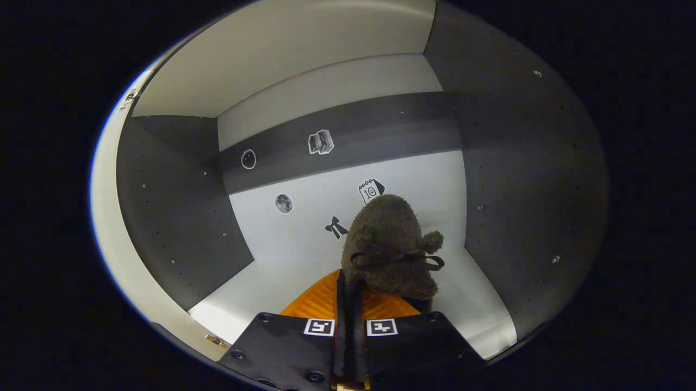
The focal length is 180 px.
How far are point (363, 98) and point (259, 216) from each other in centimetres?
33.0

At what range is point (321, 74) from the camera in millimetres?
242

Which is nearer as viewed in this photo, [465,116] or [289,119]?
[465,116]

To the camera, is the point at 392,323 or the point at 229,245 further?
the point at 229,245

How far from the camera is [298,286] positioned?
264 mm

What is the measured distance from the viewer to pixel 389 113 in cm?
24.3

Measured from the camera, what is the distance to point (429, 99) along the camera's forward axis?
22.2 cm

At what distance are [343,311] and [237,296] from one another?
294mm

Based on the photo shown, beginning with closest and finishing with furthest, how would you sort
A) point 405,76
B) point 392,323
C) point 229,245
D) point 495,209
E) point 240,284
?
point 392,323 → point 495,209 → point 405,76 → point 240,284 → point 229,245

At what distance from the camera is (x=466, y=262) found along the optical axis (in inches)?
8.94

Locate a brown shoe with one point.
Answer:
[389, 247]

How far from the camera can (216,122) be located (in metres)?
0.30

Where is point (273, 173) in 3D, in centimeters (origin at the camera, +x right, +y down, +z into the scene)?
(-14.1, -5.6, 30.3)

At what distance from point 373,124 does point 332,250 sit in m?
0.27

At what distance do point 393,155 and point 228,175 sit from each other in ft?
1.17

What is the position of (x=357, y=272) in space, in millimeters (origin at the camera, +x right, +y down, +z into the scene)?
(6, 60, 114)

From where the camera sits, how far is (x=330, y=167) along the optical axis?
0.923 feet

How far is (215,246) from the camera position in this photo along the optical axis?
11.03 inches
